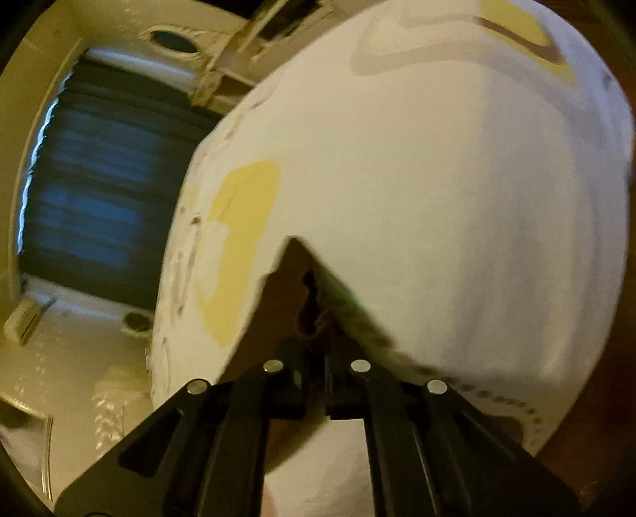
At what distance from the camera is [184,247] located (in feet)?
1.731

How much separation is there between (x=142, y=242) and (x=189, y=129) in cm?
141.5

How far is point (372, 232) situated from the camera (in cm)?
11.3

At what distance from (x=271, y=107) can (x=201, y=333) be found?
0.282 m

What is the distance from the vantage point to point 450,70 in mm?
87

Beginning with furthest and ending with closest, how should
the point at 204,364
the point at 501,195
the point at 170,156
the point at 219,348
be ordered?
1. the point at 170,156
2. the point at 204,364
3. the point at 219,348
4. the point at 501,195

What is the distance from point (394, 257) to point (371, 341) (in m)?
0.038

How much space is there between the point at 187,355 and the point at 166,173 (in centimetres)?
267.9

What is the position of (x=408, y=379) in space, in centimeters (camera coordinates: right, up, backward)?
(3.6, -4.9, -8.4)

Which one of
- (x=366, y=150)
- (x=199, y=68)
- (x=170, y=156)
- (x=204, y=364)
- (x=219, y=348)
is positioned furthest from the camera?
(x=170, y=156)

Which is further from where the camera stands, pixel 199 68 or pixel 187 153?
pixel 187 153

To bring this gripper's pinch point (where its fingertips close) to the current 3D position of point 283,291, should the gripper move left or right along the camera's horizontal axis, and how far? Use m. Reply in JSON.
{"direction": "left", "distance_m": 0.022}

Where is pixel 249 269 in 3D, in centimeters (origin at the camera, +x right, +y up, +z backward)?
(-5.3, -1.1, -18.5)

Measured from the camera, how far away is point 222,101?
1.944 metres

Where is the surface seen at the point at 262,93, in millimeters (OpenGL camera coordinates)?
(-78, 233, -287)

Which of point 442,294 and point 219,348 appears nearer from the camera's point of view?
point 442,294

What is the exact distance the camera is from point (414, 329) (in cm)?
8.7

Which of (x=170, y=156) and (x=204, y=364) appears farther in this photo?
(x=170, y=156)

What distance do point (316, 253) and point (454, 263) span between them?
0.081 meters

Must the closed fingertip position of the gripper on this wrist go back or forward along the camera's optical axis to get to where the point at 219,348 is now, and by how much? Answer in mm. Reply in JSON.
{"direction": "forward", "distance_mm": 79}

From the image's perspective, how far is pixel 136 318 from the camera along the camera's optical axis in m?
2.264

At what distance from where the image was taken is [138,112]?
1.852 metres

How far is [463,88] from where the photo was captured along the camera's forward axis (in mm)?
82

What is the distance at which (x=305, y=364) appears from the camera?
0.084 meters

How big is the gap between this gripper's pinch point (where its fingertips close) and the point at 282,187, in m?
0.103

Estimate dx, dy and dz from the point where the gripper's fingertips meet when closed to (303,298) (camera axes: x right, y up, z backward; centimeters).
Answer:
(-0.9, 1.3, -0.5)

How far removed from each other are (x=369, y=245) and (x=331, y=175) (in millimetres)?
53
